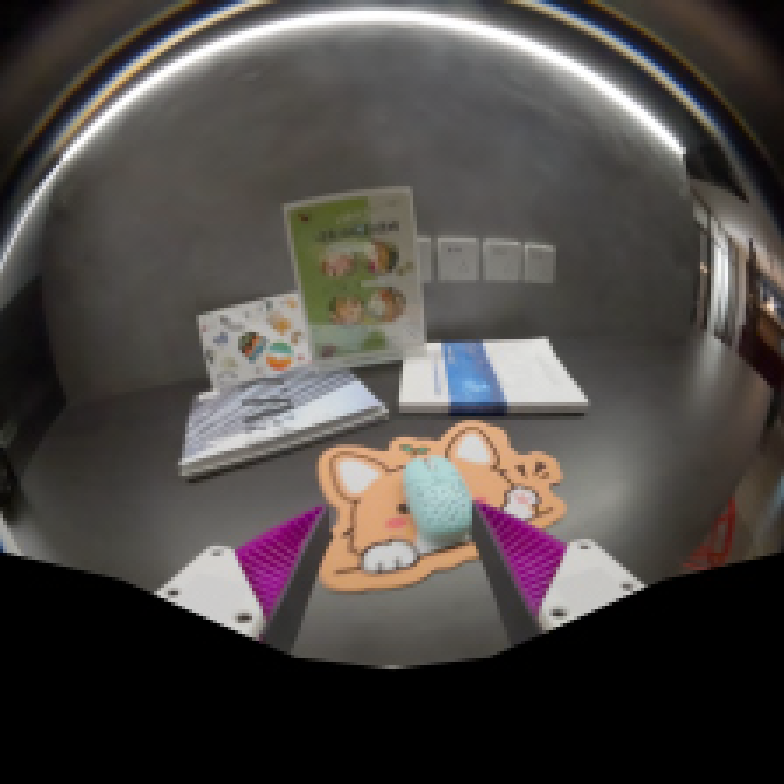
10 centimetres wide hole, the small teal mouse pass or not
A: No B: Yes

B

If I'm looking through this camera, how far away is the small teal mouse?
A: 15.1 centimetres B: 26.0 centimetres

B

